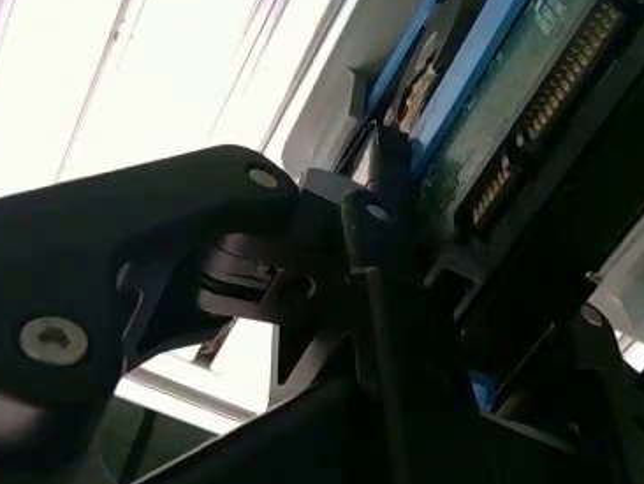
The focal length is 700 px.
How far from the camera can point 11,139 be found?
0.896ft

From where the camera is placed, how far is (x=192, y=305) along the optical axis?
4.19 inches

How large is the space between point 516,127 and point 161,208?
5.3 cm

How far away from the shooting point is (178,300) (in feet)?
0.34

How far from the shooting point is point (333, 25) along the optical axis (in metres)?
0.24

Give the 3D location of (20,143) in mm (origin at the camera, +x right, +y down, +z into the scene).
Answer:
(-113, -37, 274)

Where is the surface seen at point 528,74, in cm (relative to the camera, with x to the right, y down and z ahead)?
(3.3, -2.7, 10.8)

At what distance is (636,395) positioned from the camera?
0.316 feet

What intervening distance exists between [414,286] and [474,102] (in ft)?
0.16

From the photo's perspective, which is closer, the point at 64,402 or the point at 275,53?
the point at 64,402

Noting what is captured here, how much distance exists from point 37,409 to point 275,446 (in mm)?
23

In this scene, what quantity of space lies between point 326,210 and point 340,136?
0.402 feet

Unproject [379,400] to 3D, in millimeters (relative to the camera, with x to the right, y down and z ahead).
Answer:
(6, 18, 77)

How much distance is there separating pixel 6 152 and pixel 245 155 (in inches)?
7.66

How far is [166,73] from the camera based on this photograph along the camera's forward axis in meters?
0.25

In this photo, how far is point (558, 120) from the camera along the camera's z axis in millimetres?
96

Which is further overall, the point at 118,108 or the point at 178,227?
the point at 118,108

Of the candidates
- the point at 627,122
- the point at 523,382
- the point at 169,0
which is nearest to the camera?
the point at 627,122

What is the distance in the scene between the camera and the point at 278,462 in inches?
2.85

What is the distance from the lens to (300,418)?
0.258ft

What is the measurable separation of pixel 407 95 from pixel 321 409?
0.12 m

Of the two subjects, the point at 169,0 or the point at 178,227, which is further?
the point at 169,0

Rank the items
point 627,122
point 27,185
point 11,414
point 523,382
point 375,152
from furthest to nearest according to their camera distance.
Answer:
1. point 27,185
2. point 375,152
3. point 523,382
4. point 627,122
5. point 11,414
